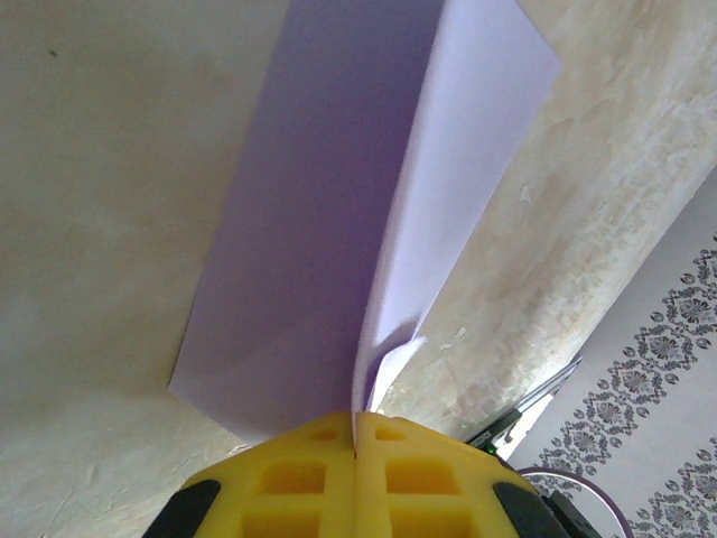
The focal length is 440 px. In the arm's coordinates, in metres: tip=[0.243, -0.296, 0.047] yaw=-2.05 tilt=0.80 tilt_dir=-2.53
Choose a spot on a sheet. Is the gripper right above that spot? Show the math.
Sheet: at (325, 224)
Going straight down, the gripper lands at: (272, 345)
Offset right in the picture ≈ 0.018 m
Offset up in the picture ≈ 0.028 m
Picture right, in the arm's axes = (cos(yaw), sin(yaw)) = (cos(-2.05), sin(-2.05)) = (-0.461, -0.887)
Picture up, in the arm's axes = (-sin(yaw), cos(yaw)) = (0.887, -0.461)
Move = offset right × picture right + offset up × picture up = 0.018 × (-0.461, -0.887) + 0.028 × (0.887, -0.461) = (0.017, -0.029) m
New position = tip + move = (0.243, -0.296) + (0.017, -0.029) = (0.260, -0.325) m
Length of the move = √(0.017² + (-0.029)²) = 0.034 m
Lined up (within 0.02 m)? 0.034 ≥ 0.02, so no
